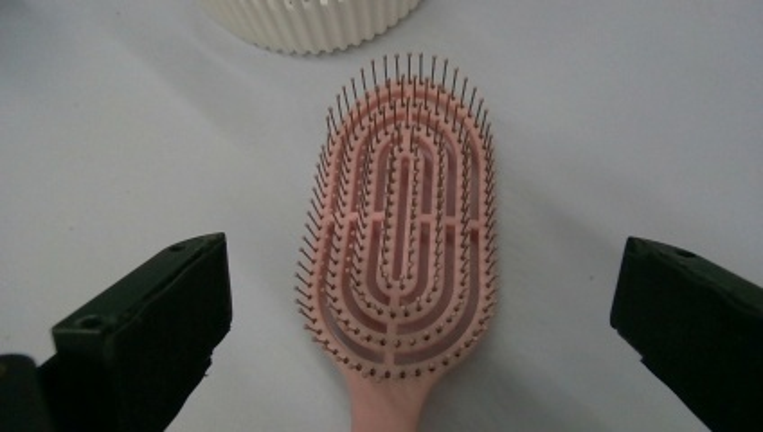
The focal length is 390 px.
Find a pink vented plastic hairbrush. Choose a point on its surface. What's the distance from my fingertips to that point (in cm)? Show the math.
Where the fingertips would meet: pixel (411, 238), depth: about 11.2 cm
Pink vented plastic hairbrush: pixel (398, 296), depth: about 13.6 cm
Ahead = object depth - fingertip depth = 13.6 - 11.2 = 2.4 cm
Right of the fingertips: about -0.3 cm
Down from the fingertips: about 2.1 cm
Total distance = sqrt(ahead^2 + right^2 + down^2) = sqrt(2.4^2 + (-0.3)^2 + 2.1^2) = 3.2 cm
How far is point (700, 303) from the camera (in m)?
0.068
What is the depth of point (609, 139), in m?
0.168
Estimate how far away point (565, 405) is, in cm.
13.1
